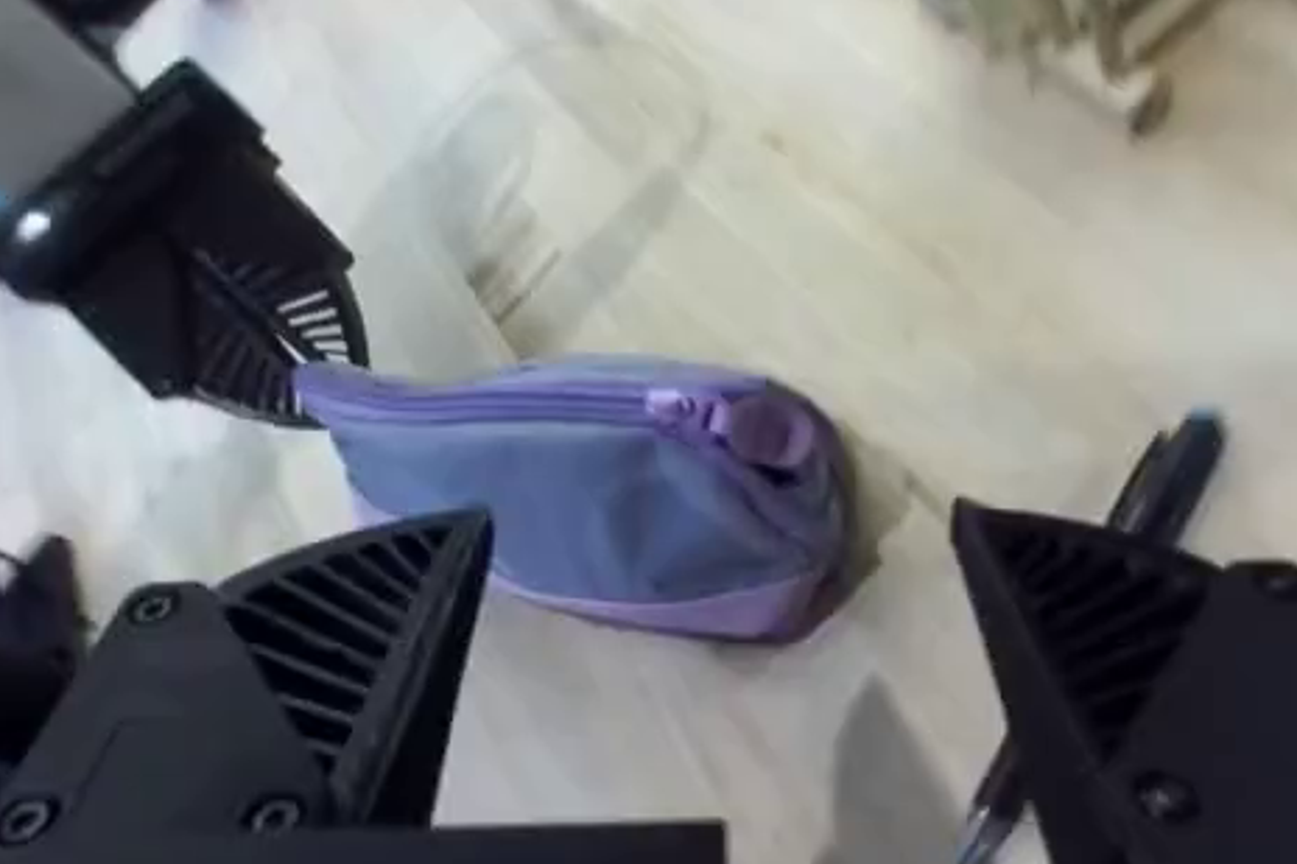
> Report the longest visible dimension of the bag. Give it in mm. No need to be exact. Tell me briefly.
Around 175mm long.
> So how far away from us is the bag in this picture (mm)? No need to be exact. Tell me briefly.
Roughly 285mm from the viewpoint.
